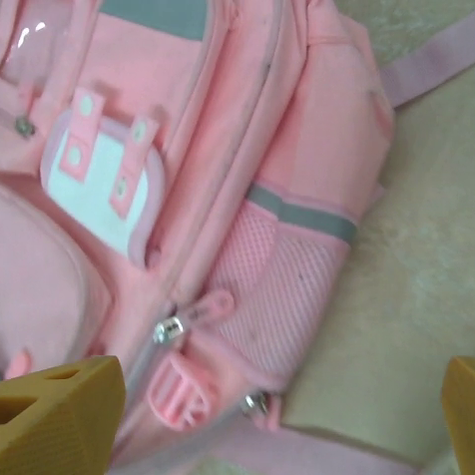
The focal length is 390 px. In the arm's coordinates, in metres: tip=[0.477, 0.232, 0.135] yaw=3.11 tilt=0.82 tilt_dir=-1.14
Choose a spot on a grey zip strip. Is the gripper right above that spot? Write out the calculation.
Grey zip strip: at (336, 226)
Spot straight below the gripper: (387, 353)
Gap right in the picture ≈ -0.010 m
Gap up in the picture ≈ 0.057 m
Picture right, in the arm's axes = (cos(yaw), sin(yaw)) = (cos(3.11), sin(3.11)) = (-1.000, 0.032)
Picture up, in the arm's axes = (-sin(yaw), cos(yaw)) = (-0.032, -1.000)
Move = gap right × picture right + gap up × picture up = -0.010 × (-1.000, 0.032) + 0.057 × (-0.032, -1.000) = (0.008, -0.057) m
Goal = tip + move = (0.477, 0.232) + (0.008, -0.057) = (0.485, 0.175) m
Length of the move = √(0.008² + (-0.057)²) = 0.058 m
Lined up (within 0.02 m)? 0.058 ≥ 0.02, so no
